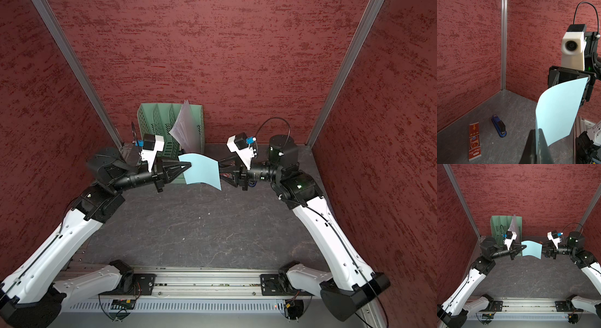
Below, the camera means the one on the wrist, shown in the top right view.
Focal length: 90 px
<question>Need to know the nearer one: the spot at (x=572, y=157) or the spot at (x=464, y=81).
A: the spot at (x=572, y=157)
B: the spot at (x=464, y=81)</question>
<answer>A</answer>
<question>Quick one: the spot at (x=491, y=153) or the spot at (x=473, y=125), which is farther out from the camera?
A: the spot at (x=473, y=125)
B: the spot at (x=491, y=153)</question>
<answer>A</answer>
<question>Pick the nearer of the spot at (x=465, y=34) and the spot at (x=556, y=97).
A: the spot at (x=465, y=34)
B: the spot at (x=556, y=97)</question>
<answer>B</answer>
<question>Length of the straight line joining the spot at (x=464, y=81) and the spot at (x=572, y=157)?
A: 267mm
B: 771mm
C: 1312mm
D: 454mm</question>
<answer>B</answer>
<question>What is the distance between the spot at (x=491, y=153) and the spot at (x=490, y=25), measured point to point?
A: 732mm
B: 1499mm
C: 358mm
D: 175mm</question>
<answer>A</answer>
